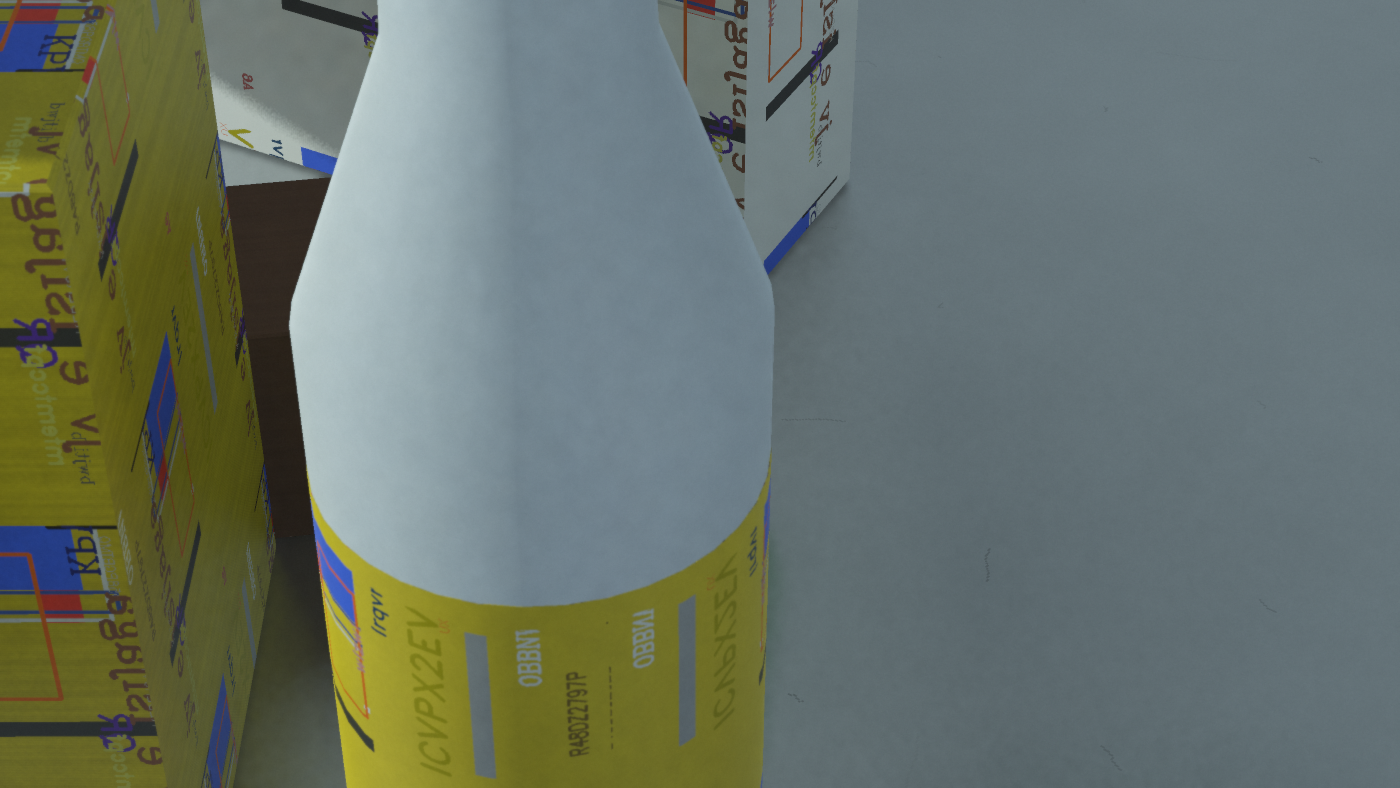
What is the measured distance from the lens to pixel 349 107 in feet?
1.841

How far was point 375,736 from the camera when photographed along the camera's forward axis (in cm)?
33.1

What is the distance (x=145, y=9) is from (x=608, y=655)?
12.3cm

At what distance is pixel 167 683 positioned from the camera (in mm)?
376

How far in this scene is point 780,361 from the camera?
0.525 m

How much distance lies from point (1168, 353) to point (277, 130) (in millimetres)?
208

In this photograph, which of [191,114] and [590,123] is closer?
[590,123]

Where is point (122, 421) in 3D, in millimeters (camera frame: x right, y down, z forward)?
(-80, 4, 347)

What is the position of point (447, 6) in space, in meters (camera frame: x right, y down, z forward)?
(-0.027, -0.041, 0.268)

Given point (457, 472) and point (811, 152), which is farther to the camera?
point (811, 152)

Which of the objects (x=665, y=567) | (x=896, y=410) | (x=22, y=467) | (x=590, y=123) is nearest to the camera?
(x=590, y=123)

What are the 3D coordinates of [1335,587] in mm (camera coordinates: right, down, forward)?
(120, 36, 472)

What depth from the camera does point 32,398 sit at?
32.9 centimetres

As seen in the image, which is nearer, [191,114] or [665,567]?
[665,567]

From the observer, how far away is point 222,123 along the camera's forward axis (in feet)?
1.916

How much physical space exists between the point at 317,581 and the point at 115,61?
0.502 feet

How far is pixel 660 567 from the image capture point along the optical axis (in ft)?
1.000

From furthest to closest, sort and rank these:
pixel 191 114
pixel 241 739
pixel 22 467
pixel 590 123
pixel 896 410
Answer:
pixel 896 410 → pixel 241 739 → pixel 191 114 → pixel 22 467 → pixel 590 123

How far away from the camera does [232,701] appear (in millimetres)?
431

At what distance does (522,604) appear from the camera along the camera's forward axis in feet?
0.992

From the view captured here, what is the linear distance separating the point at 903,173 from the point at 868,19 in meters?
0.069

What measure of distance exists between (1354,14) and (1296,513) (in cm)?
19.5

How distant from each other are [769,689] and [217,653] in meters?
0.099
